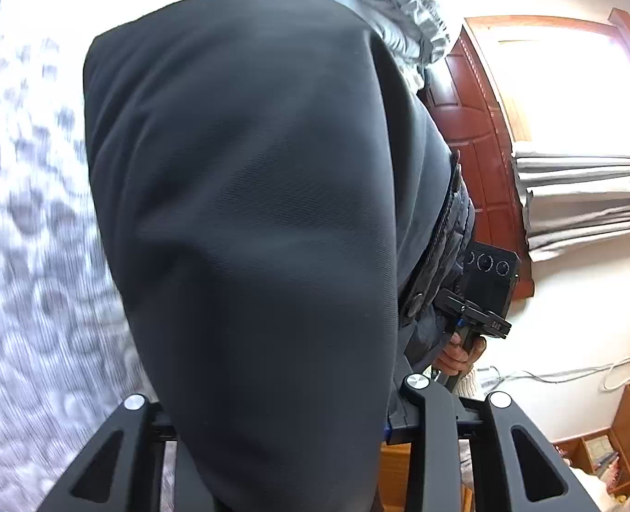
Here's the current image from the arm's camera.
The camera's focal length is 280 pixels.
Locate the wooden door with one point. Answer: column 469, row 127
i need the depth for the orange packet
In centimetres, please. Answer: I can't see the orange packet here.
